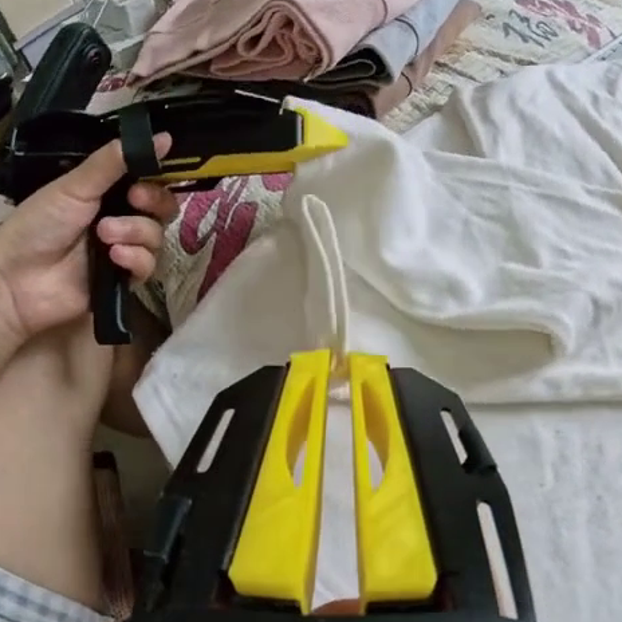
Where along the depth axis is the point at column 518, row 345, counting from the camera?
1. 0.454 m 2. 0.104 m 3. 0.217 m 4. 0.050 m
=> 3
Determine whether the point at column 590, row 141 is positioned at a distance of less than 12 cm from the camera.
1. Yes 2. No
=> 2
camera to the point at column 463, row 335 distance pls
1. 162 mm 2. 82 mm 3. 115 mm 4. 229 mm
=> 4
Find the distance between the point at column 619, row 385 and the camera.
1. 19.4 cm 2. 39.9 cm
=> 1
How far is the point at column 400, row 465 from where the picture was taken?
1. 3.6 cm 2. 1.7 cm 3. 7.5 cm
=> 3
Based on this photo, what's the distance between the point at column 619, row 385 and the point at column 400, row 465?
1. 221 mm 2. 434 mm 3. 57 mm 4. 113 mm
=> 1
